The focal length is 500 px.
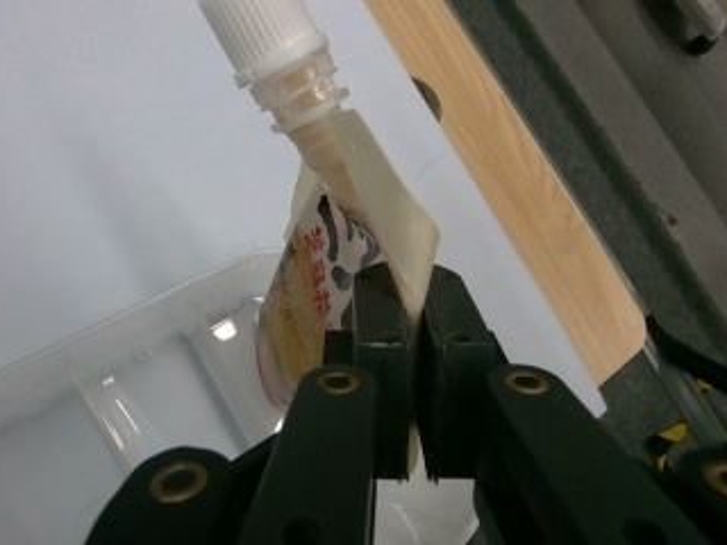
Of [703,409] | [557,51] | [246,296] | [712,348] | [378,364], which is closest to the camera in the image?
[378,364]

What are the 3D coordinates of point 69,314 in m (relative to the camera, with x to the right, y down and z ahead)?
(-0.148, 0.021, 0.245)

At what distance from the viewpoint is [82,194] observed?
262mm

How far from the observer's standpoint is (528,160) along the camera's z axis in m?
0.394

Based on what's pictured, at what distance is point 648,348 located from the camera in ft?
3.855

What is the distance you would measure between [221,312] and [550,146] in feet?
3.828

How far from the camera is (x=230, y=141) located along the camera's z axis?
11.65 inches

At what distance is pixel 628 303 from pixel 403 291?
360mm

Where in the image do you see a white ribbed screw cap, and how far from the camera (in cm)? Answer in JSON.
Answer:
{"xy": [264, 32], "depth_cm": 8.7}

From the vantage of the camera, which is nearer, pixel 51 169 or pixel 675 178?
pixel 51 169

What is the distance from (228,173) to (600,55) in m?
1.438

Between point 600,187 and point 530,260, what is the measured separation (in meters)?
1.030

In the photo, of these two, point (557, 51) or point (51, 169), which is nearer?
point (51, 169)

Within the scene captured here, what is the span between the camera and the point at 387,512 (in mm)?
245

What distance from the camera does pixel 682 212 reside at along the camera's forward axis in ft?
4.339

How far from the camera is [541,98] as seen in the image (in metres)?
1.273

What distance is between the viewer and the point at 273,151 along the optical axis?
0.994ft

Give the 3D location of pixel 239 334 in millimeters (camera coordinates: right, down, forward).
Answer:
(-67, 34, 268)
